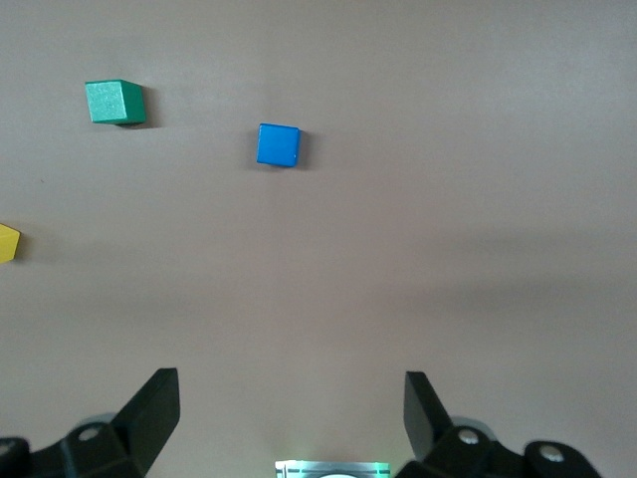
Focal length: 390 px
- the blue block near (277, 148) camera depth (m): 0.496
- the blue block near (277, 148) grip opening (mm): 54
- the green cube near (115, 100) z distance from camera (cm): 48.7
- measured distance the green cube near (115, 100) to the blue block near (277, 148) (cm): 21.4
